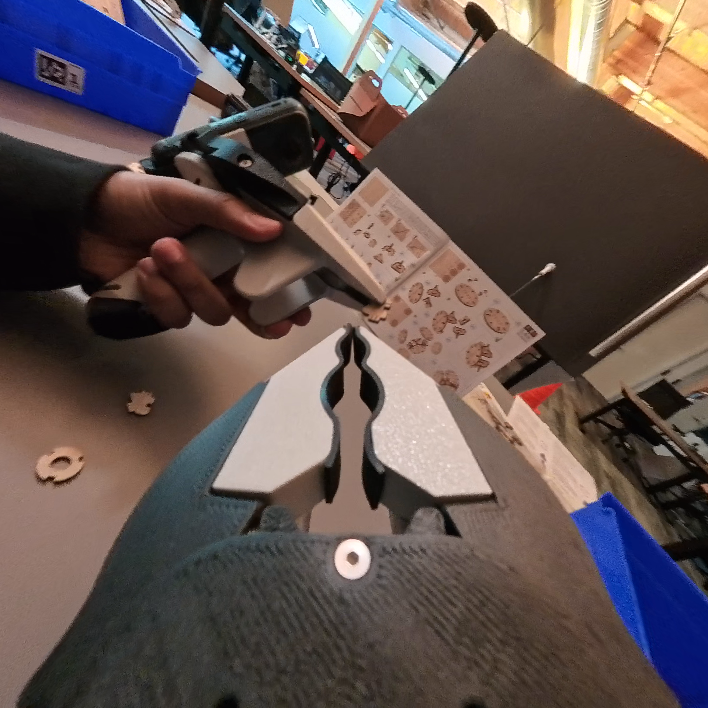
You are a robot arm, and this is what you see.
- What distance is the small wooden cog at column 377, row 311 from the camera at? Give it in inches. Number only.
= 6.3
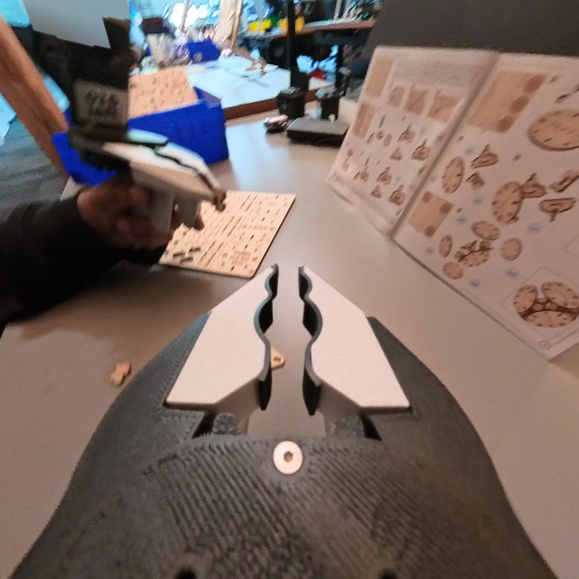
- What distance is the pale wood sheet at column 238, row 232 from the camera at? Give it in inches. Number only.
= 13.2
